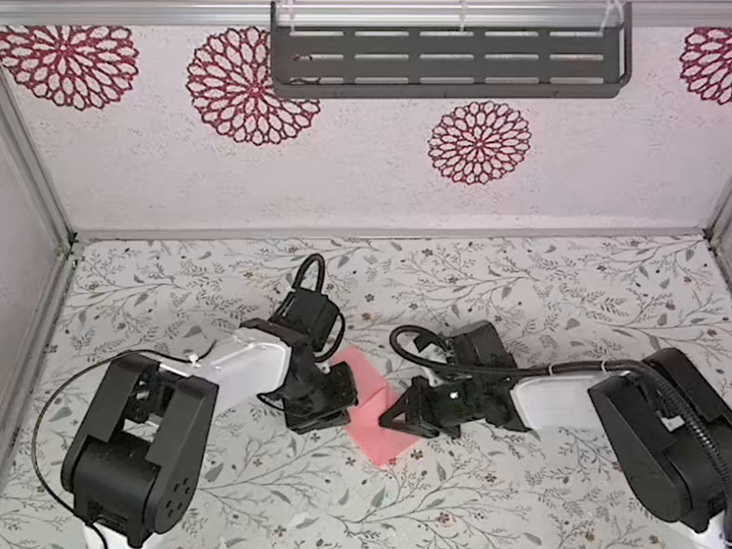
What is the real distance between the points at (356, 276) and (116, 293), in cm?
40.4
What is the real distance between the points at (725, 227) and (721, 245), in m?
0.041
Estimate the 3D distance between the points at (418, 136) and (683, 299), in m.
0.520
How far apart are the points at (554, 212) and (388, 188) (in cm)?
31.1
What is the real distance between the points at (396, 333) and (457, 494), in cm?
23.3
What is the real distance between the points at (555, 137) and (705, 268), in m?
0.350
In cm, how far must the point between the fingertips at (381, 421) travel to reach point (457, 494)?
14.9
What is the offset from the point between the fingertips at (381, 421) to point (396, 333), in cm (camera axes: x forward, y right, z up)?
-8.5, 1.7, 13.0
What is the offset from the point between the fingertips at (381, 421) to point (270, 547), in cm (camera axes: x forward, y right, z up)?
-11.4, -14.6, -14.2
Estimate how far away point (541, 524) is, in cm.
90.6
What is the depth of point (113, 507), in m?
0.553
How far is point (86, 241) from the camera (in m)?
1.241
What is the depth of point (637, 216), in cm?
126.8
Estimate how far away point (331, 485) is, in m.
0.940
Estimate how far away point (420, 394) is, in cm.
91.6
